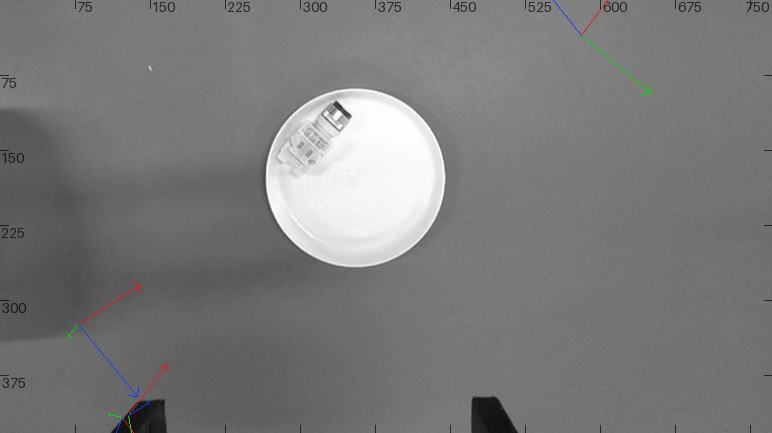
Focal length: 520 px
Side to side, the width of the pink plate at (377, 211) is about 18.5 centimetres.
